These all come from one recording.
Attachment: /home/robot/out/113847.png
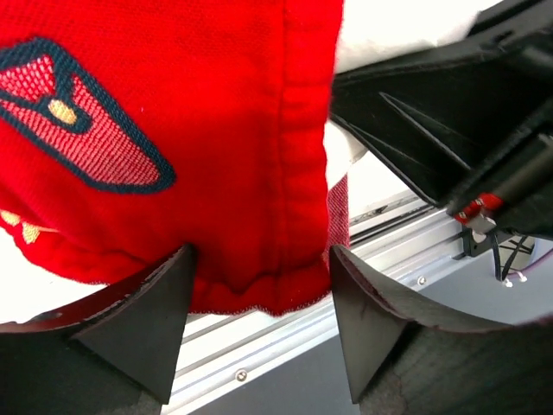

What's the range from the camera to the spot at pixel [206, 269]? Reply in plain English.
The depth is 6.3 inches.
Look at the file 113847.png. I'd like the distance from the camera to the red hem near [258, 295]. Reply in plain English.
6.2 inches or so.
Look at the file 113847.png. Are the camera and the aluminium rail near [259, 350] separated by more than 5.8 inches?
Yep.
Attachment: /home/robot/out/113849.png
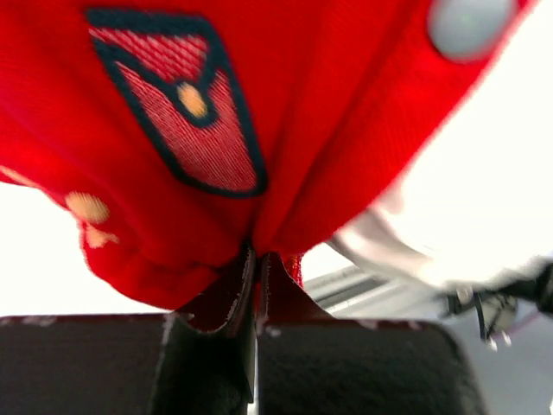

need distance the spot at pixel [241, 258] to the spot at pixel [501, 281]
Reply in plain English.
Straight line: 18.6 inches.
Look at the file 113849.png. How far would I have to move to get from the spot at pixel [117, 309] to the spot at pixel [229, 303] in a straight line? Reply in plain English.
About 9.3 inches apart.
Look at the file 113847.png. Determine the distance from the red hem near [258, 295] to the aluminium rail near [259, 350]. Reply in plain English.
My estimate is 8.3 inches.
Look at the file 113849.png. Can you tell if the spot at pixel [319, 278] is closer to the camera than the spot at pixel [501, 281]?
Yep.
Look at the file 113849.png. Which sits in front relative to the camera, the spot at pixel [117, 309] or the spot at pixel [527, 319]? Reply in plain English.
It looks like the spot at pixel [117, 309] is nearer.
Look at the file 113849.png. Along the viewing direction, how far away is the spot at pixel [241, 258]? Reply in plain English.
That's 4.8 inches.
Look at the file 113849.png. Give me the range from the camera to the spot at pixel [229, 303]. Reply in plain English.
The depth is 3.3 inches.
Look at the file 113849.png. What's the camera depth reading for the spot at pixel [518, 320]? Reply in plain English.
Depth: 20.0 inches.
